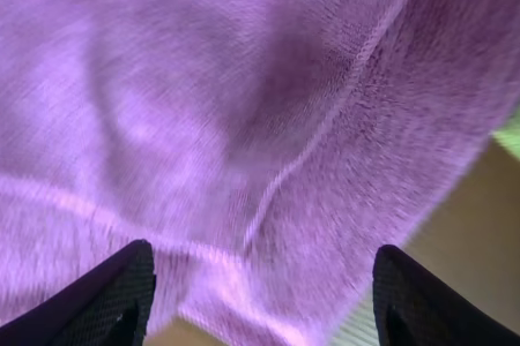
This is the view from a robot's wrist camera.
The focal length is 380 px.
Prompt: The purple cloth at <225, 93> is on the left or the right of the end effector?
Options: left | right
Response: left

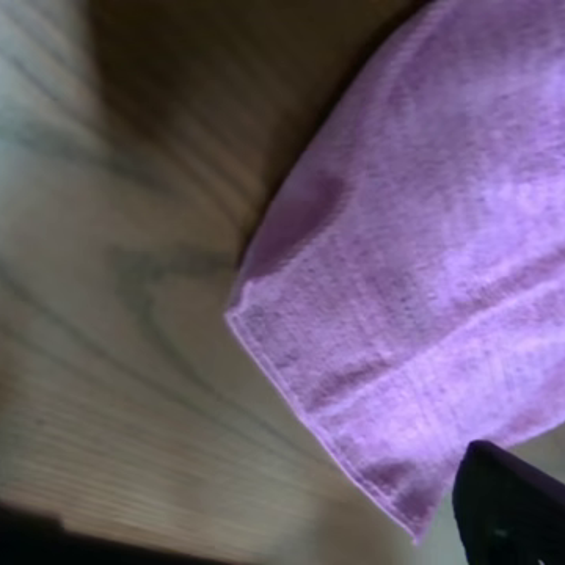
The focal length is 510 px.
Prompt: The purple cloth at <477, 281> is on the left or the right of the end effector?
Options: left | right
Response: right

